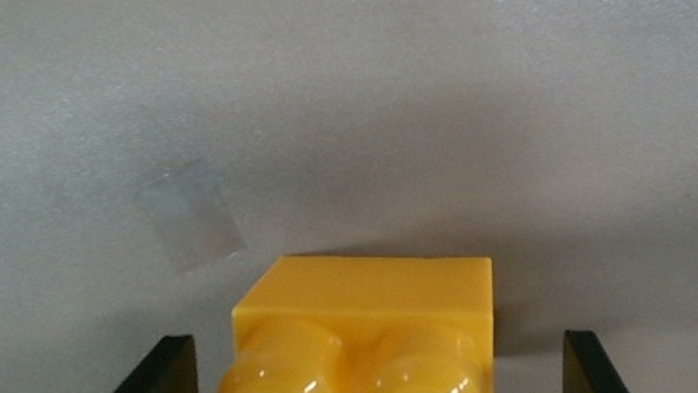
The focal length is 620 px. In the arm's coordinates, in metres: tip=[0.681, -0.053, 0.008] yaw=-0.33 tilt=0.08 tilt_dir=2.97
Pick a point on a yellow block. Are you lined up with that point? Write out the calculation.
Yellow block: pixel (364, 357)
Spot straight below the gripper: (383, 344)
Offset right in the image ≈ 0.000 m
Offset up in the image ≈ 0.007 m (as if seen from straight overhead; perspective puts the point's pixel below the landing spot)
Image right, in the arm's axes = (cos(yaw), sin(yaw)) = (cos(-0.33), sin(-0.33)) = (0.946, -0.324)
Image up, in the arm's axes = (-sin(yaw), cos(yaw)) = (0.324, 0.946)
Move = offset right × image right + offset up × image up = 0.000 × (0.946, -0.324) + 0.007 × (0.324, 0.946) = (0.002, 0.007) m
Target = tip + move = (0.681, -0.053) + (0.002, 0.007) = (0.683, -0.046) m
Length of the move = √(0.002² + 0.007²) = 0.007 m
Lined up (within 0.02 m)? 0.007 < 0.02, so yes
